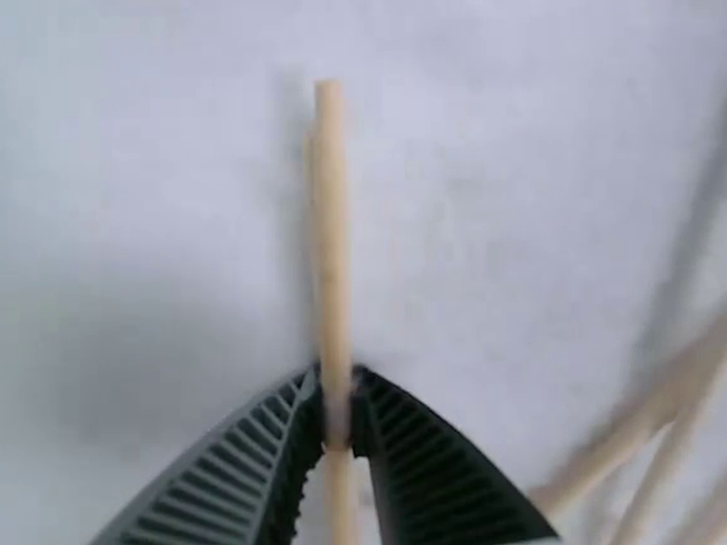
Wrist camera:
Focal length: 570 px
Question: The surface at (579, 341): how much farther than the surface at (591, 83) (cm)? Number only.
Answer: 2.3

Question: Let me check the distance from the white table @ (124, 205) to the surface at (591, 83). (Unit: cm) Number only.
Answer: 10.0

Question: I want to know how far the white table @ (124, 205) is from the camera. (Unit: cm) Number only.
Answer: 12.4

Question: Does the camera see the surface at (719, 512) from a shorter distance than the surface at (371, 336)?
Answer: no

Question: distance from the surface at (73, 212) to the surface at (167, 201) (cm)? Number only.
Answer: 2.0

